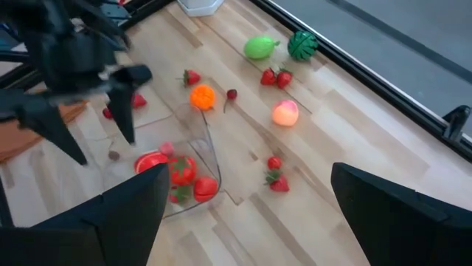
> For a viewer looking at a mirror reflection of this photo, which item sits on the left-hand side, the tomato at pixel (182, 165) or the red strawberry at pixel (284, 77)?
The red strawberry.
> Scanning the picture right to left like Arabic text, which would you reach first, the tomato at pixel (182, 165) or the red strawberry at pixel (284, 77)?
The red strawberry.
